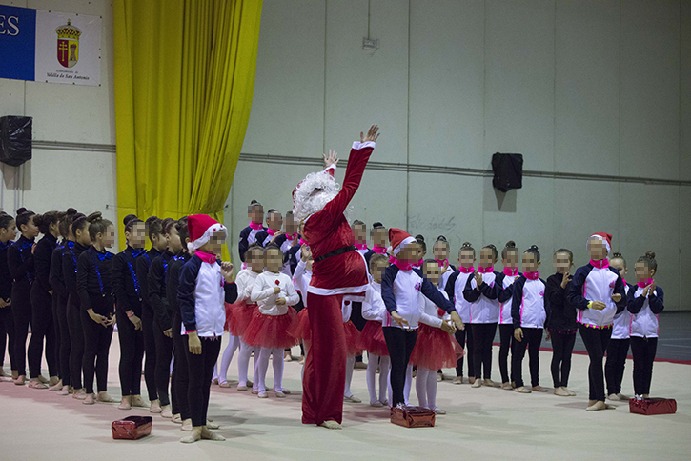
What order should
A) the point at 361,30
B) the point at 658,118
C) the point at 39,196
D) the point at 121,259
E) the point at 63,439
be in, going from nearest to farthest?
1. the point at 63,439
2. the point at 121,259
3. the point at 39,196
4. the point at 361,30
5. the point at 658,118

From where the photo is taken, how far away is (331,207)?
4.99 m

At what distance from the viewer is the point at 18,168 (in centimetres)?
1074

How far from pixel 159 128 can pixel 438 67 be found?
5788 millimetres

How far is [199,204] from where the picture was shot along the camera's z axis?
11.2 m

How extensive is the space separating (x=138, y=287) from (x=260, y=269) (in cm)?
145

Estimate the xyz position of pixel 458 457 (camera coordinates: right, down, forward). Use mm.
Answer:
(658, 1319, 4082)

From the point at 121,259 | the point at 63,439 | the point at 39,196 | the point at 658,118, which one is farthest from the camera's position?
the point at 658,118

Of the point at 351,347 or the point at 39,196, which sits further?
the point at 39,196

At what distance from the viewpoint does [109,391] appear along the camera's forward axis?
6.32 m

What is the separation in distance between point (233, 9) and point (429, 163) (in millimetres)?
4919

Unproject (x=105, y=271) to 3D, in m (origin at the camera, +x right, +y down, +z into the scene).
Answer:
(-1.99, 0.34, 5.83)

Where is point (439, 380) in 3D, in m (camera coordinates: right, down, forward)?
(1.01, 1.60, 7.51)

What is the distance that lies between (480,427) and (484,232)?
9518mm

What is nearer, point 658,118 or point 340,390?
point 340,390

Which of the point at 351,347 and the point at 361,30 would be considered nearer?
the point at 351,347

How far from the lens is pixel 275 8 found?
12.5m

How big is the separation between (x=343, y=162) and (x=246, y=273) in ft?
21.5

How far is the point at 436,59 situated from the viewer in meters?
14.0

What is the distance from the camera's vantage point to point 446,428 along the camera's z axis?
16.4 feet

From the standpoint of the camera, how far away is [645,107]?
16016 millimetres

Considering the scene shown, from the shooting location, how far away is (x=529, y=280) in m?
7.04

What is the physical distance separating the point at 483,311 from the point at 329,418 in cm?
275
